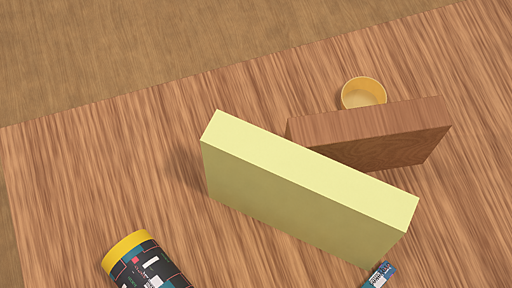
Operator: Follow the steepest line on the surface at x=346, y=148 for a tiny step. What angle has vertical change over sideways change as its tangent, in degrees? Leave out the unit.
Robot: 90
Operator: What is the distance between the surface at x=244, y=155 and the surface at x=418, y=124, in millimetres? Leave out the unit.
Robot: 202
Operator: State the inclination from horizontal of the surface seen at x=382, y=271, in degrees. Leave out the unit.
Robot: 0
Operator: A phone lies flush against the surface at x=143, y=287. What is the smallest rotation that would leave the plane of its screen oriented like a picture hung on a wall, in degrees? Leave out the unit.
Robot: 70
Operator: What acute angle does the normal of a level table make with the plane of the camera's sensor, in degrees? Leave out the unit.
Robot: 68
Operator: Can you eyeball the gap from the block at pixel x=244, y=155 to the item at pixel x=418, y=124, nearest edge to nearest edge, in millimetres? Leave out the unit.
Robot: 18
